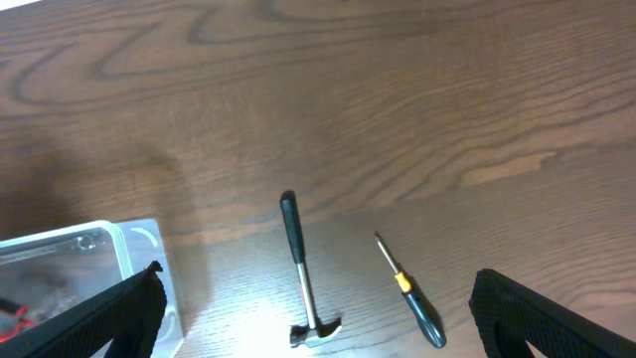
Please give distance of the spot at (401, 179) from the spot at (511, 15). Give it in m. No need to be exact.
Roughly 0.24 m.
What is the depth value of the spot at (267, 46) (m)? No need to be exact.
Roughly 0.40 m.
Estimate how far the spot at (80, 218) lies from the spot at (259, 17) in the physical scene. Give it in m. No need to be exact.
Roughly 0.34 m.
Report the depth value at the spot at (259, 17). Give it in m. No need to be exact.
Roughly 0.40 m.
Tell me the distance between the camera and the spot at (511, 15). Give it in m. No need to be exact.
Roughly 0.39 m.
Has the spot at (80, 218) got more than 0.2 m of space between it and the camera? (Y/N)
Y.
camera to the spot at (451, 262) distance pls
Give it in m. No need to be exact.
Roughly 0.39 m.
